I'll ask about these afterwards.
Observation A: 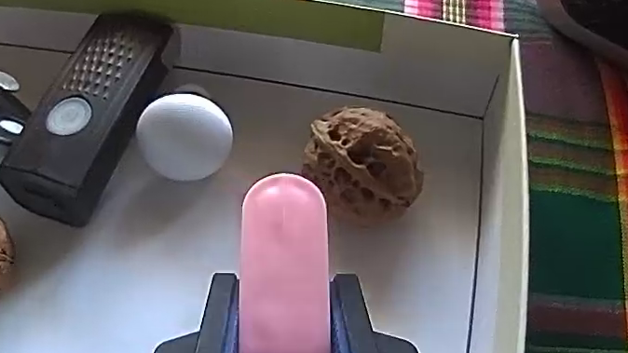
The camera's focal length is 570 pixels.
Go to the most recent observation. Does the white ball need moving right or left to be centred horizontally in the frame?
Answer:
right
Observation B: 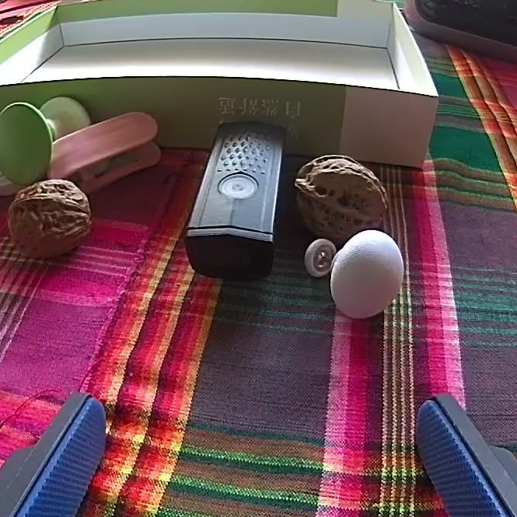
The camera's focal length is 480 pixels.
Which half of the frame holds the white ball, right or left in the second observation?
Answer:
right
